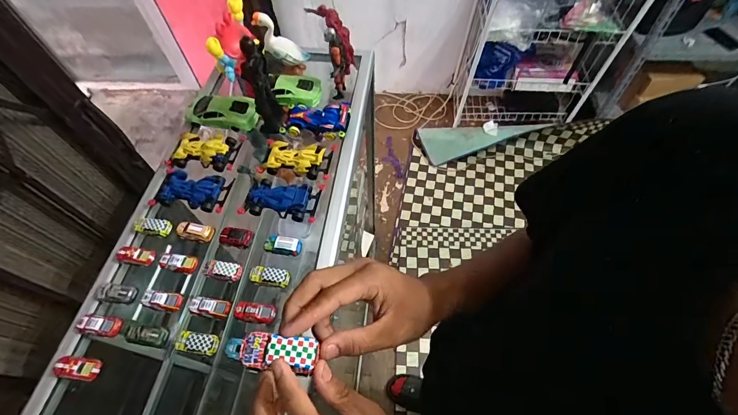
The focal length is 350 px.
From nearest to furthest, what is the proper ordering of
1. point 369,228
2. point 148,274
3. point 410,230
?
point 148,274, point 369,228, point 410,230

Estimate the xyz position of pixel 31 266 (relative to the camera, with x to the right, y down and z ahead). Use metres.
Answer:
(-0.754, 0.131, 0.780)

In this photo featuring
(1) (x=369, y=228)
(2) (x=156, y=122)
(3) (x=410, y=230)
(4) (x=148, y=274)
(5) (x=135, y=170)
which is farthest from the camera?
(2) (x=156, y=122)

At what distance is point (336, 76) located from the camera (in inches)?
30.31

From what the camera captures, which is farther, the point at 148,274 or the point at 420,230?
the point at 420,230

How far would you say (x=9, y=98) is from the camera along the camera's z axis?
0.654 meters

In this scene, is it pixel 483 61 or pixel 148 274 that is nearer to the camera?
pixel 148 274

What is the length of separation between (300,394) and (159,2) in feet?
8.353

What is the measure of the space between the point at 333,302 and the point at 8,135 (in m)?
0.825

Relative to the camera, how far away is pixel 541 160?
6.845 feet

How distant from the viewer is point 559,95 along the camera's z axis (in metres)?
1.947

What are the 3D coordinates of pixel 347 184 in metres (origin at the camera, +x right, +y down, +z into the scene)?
(-0.082, -0.091, 1.347)

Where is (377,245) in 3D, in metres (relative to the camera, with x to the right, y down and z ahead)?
(0.043, 0.195, 1.797)

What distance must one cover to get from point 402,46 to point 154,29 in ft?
5.089

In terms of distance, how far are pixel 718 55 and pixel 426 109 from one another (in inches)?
57.70

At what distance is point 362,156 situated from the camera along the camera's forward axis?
4.292 feet

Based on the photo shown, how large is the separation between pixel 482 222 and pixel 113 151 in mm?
1638

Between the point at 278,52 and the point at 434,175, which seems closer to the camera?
the point at 278,52

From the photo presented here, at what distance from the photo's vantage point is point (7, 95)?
650 millimetres

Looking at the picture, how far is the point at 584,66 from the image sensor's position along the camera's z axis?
1.780m

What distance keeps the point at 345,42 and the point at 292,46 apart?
0.428ft

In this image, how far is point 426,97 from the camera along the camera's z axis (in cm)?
242.0

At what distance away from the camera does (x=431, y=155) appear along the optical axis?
7.003 ft
